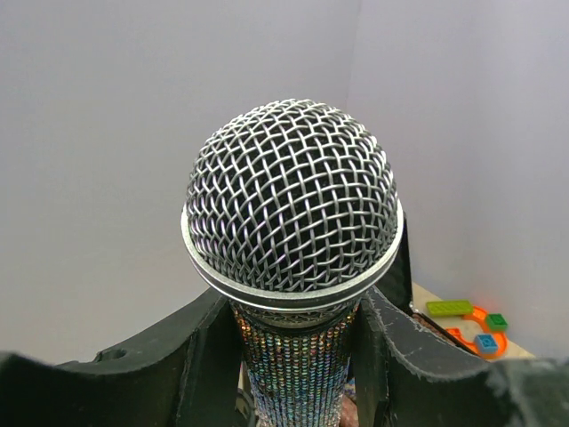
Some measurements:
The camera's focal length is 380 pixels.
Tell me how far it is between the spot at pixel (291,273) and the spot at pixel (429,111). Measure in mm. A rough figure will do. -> Approximately 730 millimeters.
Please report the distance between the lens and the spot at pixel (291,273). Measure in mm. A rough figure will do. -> 81 millimeters.
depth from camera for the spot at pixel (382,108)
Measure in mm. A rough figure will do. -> 794 millimeters, roughly.
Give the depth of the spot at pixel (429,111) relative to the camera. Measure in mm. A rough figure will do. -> Its depth is about 721 millimeters.
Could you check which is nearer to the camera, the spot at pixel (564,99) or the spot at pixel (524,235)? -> The spot at pixel (564,99), by the look of it.
